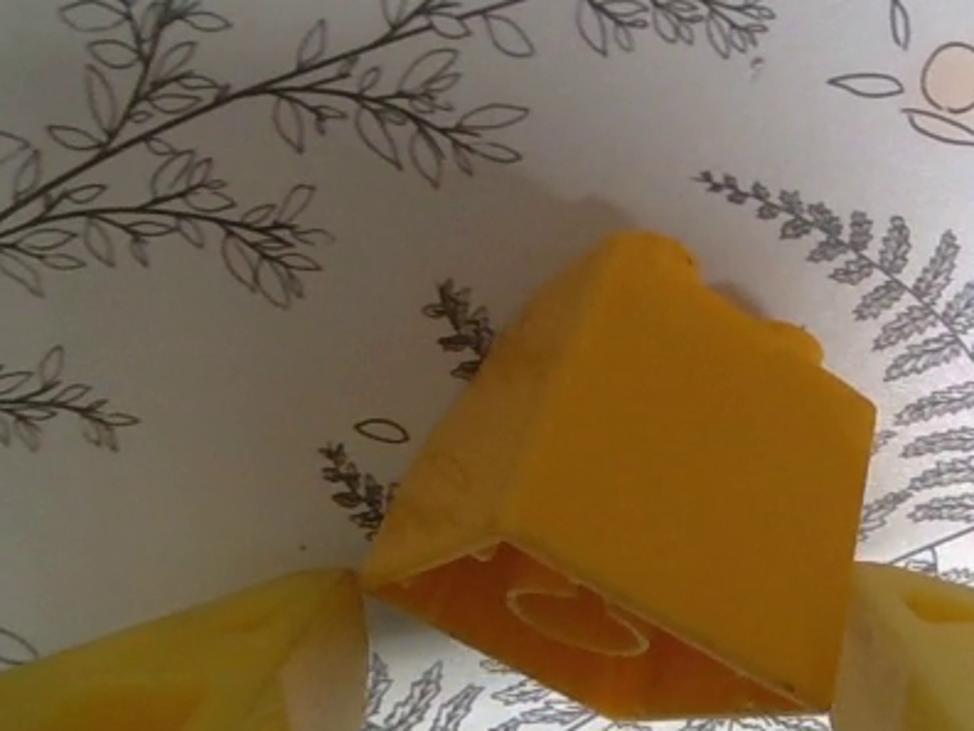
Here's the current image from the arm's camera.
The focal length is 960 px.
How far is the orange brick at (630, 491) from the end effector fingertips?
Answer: From the fingertips, the distance to the orange brick at (630, 491) comes to 1.0 inches.
